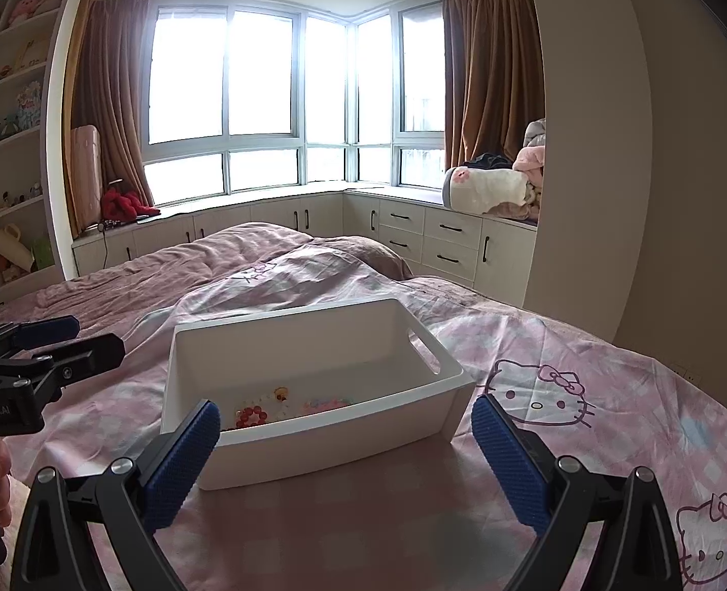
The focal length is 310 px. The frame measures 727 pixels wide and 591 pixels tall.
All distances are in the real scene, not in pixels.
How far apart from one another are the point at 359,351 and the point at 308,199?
1.723m

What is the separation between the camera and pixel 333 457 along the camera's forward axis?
27.8 centimetres

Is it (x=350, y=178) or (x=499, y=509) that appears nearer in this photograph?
(x=499, y=509)

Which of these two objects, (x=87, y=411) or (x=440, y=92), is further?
(x=440, y=92)

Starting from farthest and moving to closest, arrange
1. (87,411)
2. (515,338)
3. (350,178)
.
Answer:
(350,178) → (515,338) → (87,411)

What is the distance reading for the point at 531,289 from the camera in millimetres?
1012

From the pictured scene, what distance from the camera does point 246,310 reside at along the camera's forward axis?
522mm

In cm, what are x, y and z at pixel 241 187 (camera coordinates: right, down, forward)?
(-95.3, -87.0, 224.1)

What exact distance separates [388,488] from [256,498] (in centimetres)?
13.1

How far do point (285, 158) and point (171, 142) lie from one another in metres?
0.985

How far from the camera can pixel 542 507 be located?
58 mm

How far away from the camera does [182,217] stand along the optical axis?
1.451 m

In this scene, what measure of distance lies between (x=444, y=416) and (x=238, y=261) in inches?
27.81

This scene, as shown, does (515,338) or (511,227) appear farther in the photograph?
(511,227)

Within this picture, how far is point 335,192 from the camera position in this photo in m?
2.086

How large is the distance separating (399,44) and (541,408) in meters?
2.748

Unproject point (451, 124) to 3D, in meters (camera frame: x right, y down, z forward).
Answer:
(0.600, -1.152, 1.816)

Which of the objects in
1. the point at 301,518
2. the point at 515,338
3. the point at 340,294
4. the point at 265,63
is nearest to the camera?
the point at 301,518

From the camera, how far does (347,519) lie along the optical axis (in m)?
0.232

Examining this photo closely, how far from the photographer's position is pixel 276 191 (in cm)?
214.0

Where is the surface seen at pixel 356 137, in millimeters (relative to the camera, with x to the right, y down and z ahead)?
(-52, -1509, 2710)

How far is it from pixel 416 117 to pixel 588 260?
1.883 metres

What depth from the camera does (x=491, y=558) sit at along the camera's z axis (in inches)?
7.22
